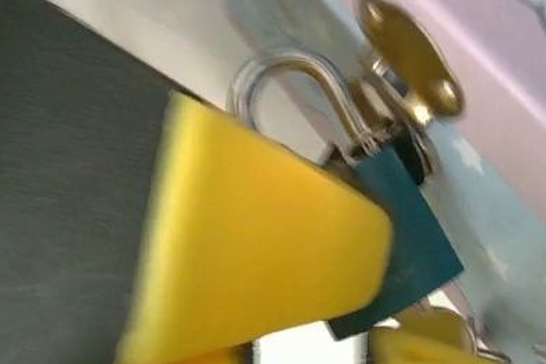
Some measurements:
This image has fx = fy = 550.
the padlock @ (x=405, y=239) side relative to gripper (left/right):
right
